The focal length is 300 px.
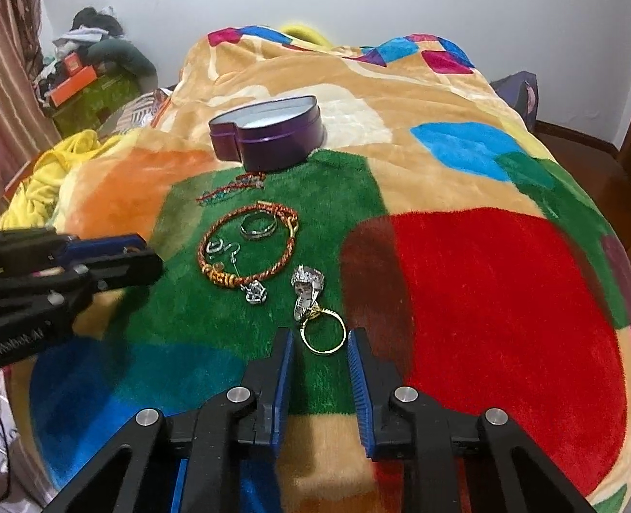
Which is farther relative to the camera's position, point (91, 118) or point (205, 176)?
point (91, 118)

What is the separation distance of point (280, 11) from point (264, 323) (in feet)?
5.20

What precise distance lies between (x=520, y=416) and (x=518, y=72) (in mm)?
1593

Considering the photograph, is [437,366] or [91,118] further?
[91,118]

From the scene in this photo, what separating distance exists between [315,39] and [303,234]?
1476 millimetres

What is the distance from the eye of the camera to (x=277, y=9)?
3.583 feet

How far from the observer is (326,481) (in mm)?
85

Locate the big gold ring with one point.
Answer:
(325, 332)

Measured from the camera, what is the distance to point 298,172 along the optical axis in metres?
0.20

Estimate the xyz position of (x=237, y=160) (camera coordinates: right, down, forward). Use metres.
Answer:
(-0.065, -0.080, 0.235)

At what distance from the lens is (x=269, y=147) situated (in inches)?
7.72

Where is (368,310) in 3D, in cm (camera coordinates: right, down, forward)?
(2.3, 2.3, 12.6)

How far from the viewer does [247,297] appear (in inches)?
5.26

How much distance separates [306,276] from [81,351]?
12.3cm

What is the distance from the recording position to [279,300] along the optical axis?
0.13 metres

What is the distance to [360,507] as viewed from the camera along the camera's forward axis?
79mm

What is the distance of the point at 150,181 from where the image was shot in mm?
198

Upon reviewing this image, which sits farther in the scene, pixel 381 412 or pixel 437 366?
pixel 437 366
